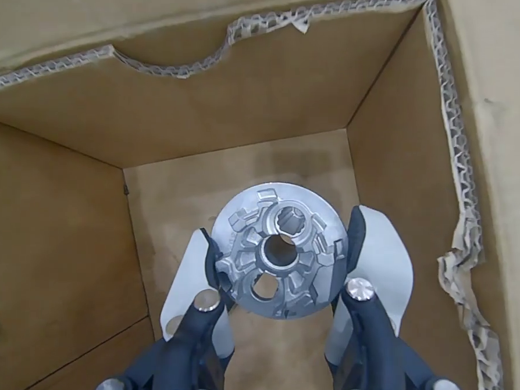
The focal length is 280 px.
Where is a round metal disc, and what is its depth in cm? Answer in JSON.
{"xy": [306, 262], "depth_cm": 10.8}
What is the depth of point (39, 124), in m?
0.17
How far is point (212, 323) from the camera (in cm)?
8.5
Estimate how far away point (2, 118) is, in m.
0.15
